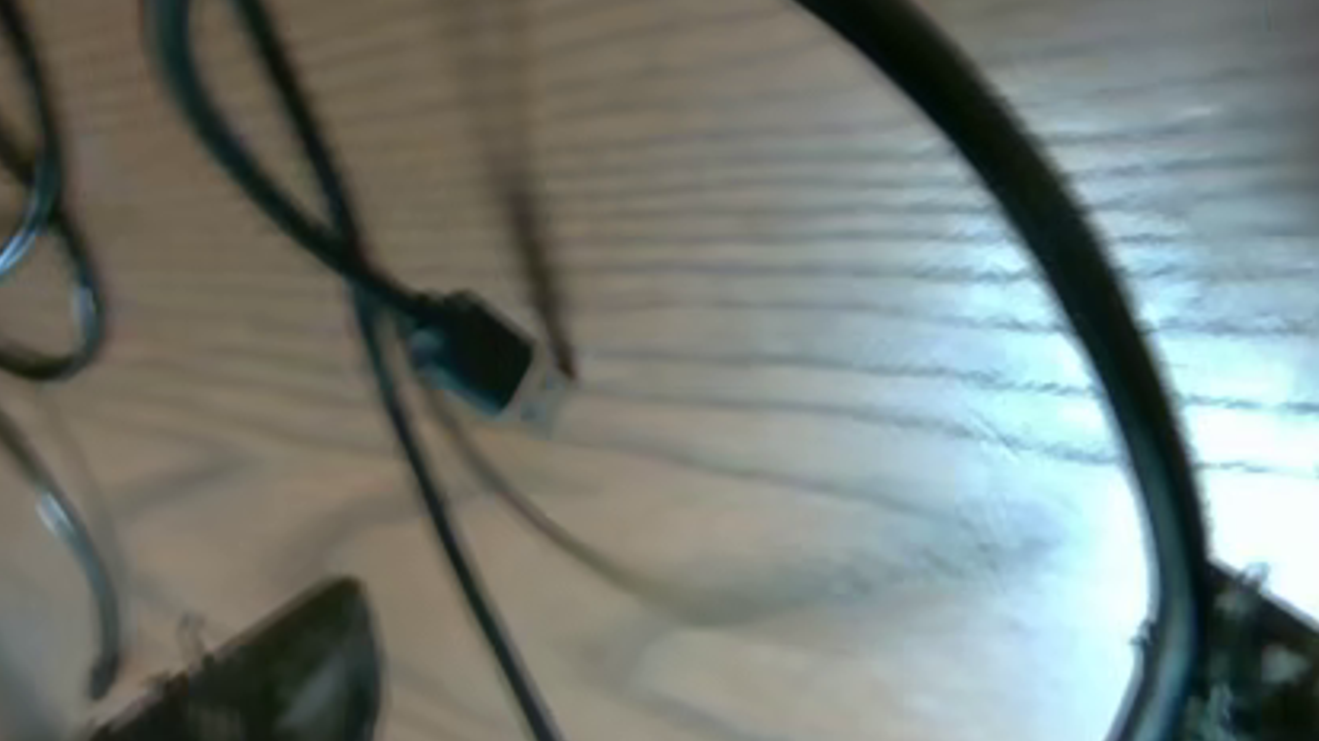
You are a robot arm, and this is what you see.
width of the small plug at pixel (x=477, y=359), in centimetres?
Best guess: 1.5 cm.
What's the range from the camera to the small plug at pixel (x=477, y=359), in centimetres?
Approximately 17.7 cm.
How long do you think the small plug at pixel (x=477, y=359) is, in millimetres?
Looks like 30 mm.
